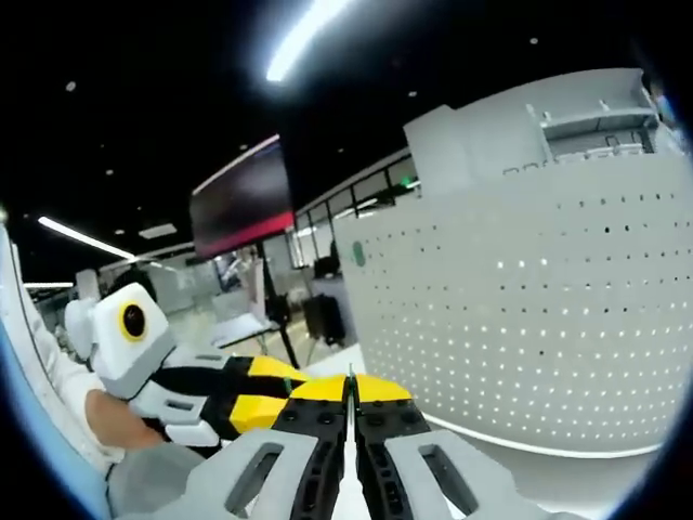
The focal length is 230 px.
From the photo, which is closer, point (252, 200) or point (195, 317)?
point (252, 200)

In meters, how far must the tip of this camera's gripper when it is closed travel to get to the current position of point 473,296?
0.177

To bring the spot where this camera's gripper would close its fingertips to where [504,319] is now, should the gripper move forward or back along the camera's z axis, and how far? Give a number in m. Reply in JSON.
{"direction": "forward", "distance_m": 0.086}

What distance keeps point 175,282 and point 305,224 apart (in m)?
3.629

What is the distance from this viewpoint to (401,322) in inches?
13.70

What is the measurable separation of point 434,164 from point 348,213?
8.868 feet

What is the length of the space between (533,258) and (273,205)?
0.707 meters

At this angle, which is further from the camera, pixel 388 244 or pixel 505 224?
pixel 388 244

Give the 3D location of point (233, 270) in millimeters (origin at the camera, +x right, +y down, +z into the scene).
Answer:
(-2439, 47, 4324)

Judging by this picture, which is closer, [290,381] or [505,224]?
[290,381]

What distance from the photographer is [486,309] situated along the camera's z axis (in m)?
0.230

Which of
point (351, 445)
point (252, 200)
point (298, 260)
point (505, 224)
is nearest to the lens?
point (505, 224)

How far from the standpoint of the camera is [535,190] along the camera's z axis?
0.157m

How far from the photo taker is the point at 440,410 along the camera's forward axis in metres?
0.313

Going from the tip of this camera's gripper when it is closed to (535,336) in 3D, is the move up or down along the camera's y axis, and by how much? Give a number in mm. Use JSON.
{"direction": "down", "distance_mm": 19}

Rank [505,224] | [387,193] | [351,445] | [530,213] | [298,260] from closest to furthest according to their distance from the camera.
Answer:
1. [530,213]
2. [505,224]
3. [351,445]
4. [387,193]
5. [298,260]

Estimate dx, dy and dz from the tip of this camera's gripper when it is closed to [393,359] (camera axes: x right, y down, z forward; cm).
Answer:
(6.5, 10.7, 25.5)

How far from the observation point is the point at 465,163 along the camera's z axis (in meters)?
2.227

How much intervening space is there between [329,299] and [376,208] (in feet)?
8.092

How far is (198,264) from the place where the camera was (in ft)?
15.629

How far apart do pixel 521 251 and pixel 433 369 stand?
220 millimetres

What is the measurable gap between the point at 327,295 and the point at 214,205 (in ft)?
6.859

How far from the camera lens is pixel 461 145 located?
7.174 feet

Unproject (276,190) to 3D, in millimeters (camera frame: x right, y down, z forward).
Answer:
(-241, -253, 689)

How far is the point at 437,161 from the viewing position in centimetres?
247.3

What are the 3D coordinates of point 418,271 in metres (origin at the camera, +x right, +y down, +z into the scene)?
(0.091, 0.005, 0.300)

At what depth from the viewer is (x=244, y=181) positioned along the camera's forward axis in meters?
0.728
